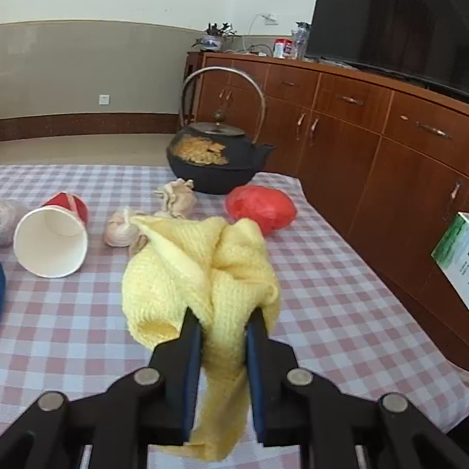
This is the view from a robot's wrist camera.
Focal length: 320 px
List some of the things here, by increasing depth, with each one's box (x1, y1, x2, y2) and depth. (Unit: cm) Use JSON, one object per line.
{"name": "white paper cup", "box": [13, 205, 88, 278], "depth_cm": 25.2}
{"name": "garlic bulb", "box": [103, 207, 142, 247], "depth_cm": 30.4}
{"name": "red plastic bag", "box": [225, 185, 297, 236], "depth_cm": 34.9}
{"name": "garlic bulb", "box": [155, 178, 196, 218], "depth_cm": 35.9}
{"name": "black kettle", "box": [166, 66, 274, 194], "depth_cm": 42.5}

